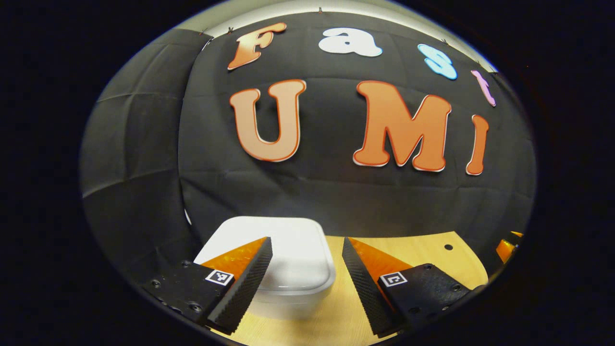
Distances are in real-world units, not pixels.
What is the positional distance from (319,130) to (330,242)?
1.777 feet

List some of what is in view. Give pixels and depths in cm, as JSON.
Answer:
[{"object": "small square black-and-white coded marker", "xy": [219, 278], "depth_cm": 6.4}]

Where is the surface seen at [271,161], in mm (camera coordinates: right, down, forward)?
(-139, -62, 595)

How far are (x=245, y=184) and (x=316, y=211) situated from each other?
0.350 m

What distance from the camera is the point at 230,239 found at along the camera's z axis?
253 millimetres

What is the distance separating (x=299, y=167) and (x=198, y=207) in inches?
25.68

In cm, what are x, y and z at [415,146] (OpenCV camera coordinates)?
(38.5, -11.5, 43.8)

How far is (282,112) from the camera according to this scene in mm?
494

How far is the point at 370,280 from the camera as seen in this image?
2.84 inches

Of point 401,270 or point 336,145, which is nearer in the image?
point 401,270

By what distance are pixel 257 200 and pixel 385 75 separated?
80.1 cm

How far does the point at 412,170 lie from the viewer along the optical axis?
0.482 metres

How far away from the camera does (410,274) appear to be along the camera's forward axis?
0.203 ft

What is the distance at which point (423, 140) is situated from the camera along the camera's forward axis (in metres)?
0.421

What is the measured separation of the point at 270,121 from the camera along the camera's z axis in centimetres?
53.9

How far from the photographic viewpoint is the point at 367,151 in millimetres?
496

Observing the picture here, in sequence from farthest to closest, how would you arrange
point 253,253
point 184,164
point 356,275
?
1. point 184,164
2. point 253,253
3. point 356,275
